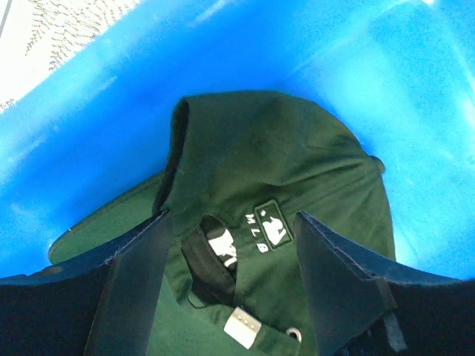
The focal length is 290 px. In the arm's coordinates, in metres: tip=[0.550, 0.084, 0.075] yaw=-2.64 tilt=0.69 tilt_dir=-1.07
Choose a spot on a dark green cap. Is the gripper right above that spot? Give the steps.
Dark green cap: at (257, 157)
Spot straight below the gripper: (232, 199)
Error right in the picture: about 0.015 m
Error up in the picture: about 0.028 m
Picture right, in the arm's axes = (cos(yaw), sin(yaw)) = (cos(-2.64), sin(-2.64)) = (-0.877, -0.481)
Picture up, in the arm's axes = (-sin(yaw), cos(yaw)) = (0.481, -0.877)
Move = error right * picture right + error up * picture up = 0.015 * (-0.877, -0.481) + 0.028 * (0.481, -0.877) = (0.000, -0.032) m
Goal = tip + move = (0.550, 0.084) + (0.000, -0.032) = (0.550, 0.052) m
Length of the move = sqrt(0.000^2 + (-0.032)^2) = 0.032 m
Lined up (within 0.02 m)? 0.032 >= 0.02, so no
